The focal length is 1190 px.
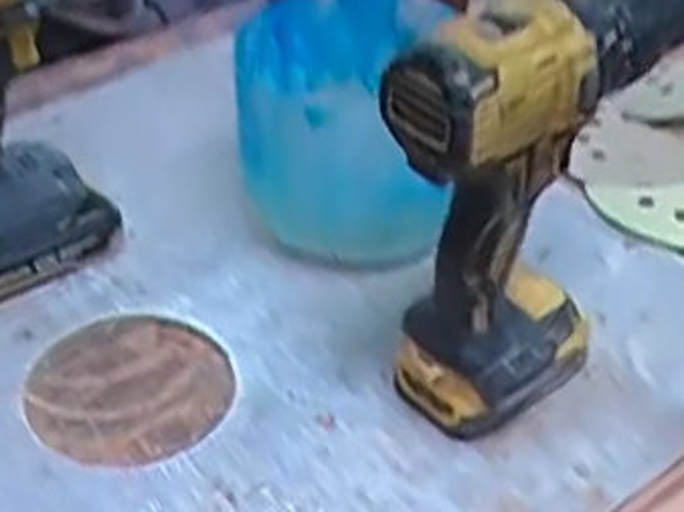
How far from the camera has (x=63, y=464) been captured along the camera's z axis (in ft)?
2.040

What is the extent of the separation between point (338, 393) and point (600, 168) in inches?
10.92

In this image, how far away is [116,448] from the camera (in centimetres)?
62.7

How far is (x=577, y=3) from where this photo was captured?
53.7 cm

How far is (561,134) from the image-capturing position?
559 millimetres

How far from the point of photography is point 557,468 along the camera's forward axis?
24.47 inches

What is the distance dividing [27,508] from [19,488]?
0.016m

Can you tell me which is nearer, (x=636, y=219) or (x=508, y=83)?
(x=508, y=83)

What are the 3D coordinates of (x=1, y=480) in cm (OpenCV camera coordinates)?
(-17.9, 11.8, 61.3)

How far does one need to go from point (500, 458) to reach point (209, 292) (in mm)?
203

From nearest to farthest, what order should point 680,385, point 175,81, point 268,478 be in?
point 268,478
point 680,385
point 175,81

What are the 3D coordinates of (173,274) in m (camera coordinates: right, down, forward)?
(-0.101, 0.011, 0.711)

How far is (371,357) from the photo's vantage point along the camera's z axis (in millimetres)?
674

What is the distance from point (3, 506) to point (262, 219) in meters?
0.240

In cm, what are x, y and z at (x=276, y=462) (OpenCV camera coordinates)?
(-3.4, 10.7, 61.6)

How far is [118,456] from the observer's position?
622mm

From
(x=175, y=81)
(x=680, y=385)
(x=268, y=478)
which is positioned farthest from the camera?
(x=175, y=81)

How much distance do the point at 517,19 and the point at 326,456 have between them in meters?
0.244

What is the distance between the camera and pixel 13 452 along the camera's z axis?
0.628 m

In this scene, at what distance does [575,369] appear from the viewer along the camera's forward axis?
2.198 feet

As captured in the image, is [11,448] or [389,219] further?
[389,219]

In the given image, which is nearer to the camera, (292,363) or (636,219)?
(292,363)

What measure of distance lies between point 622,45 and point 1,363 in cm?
39.1
